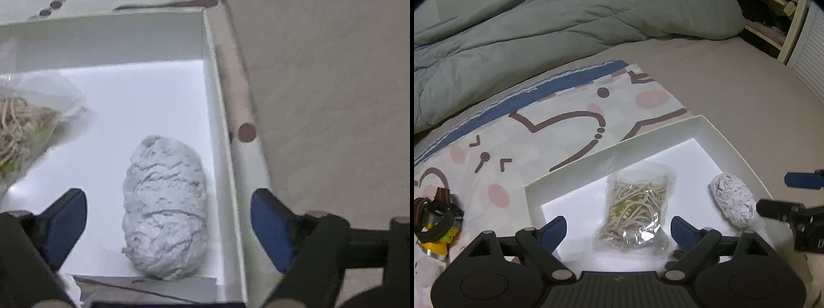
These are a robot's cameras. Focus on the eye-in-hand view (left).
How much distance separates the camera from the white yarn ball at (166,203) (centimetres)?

20.0 centimetres

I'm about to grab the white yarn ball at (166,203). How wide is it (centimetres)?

4.5 centimetres

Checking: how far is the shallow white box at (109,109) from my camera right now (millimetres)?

286 millimetres

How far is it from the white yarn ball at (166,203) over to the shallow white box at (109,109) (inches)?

4.2 inches

